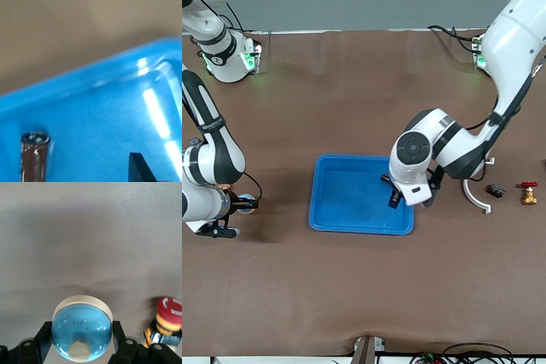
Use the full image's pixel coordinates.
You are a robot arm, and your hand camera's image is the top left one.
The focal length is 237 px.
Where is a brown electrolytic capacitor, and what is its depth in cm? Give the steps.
Location: (34, 164)
Edge pixels: (21, 165), (46, 166)
Apparent span = sqrt((46 - 21)**2 + (166 - 165)**2) = 25 px
True span ~ 2.5 cm
Distance = focal length * true span / apparent span = 237 * 2.5 / 25 = 23.7 cm
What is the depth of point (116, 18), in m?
0.225
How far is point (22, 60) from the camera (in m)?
0.241
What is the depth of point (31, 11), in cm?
23.2
